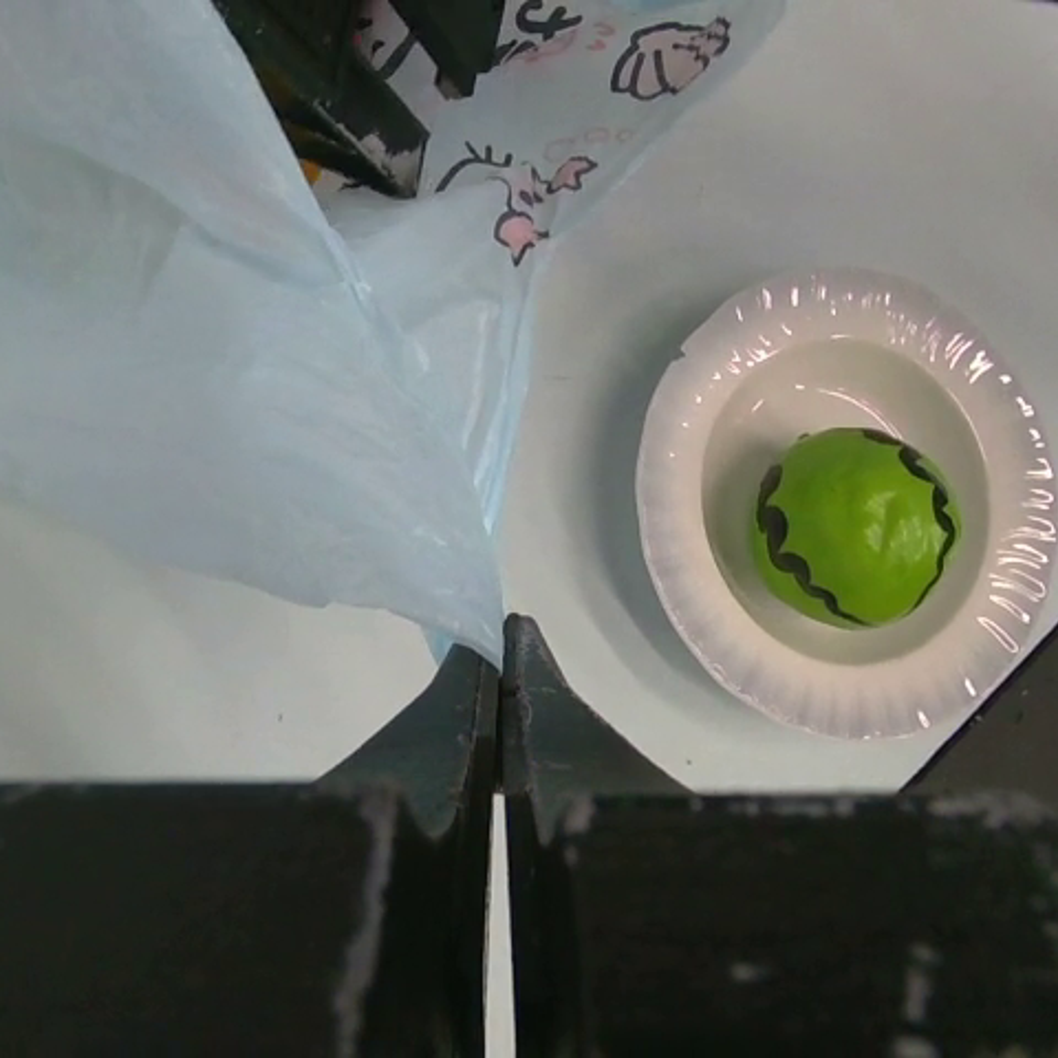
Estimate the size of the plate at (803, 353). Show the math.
Physical span ≈ 20.7 cm
Edges: (847, 270), (847, 737)
Span in pixels = 737 - 270 = 467 px
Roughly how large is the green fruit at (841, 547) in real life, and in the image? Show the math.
Physical span ≈ 7.7 cm
Edges: (807, 616), (896, 438)
Span in pixels = sqrt((896 - 807)^2 + (616 - 438)^2) = 199 px
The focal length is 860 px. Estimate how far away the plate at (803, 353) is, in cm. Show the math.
Depth = focal length * physical span / span in pixels = 860 * 20.7 / 467 = 38.1 cm
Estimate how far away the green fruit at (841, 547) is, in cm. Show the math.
Depth = focal length * physical span / span in pixels = 860 * 7.7 / 199 = 33.3 cm
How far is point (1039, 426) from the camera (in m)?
0.401
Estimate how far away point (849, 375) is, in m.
0.401
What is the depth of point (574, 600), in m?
0.375
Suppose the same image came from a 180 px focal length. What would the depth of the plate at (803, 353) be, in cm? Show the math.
Depth = focal length * physical span / span in pixels = 180 * 20.7 / 467 = 8.0 cm
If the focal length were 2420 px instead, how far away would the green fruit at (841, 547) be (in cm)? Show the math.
Depth = focal length * physical span / span in pixels = 2420 * 7.7 / 199 = 93.6 cm
